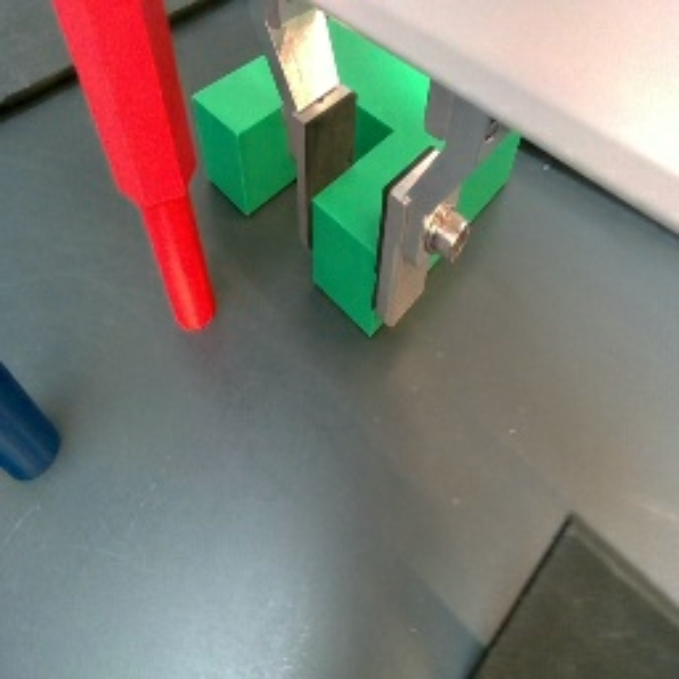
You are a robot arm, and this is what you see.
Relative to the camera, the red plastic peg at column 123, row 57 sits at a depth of 90 mm.
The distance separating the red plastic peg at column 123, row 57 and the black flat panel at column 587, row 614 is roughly 131 mm.
